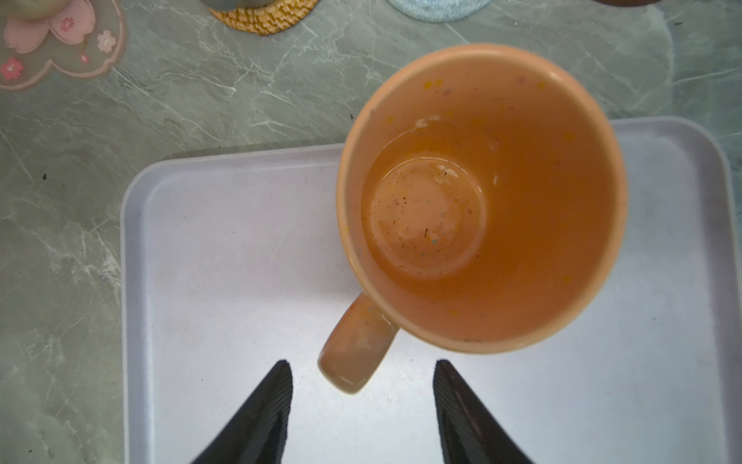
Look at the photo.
How far away does the handle sit from the point where this was shot? No need to be exact. Reply in plain English.
Depth: 0.09 m.
In the gripper frame, how far must I translate up or down so I'm aligned with the handle? No need to be exact. Reply in plain English.
That's 0.01 m up, gripper frame.
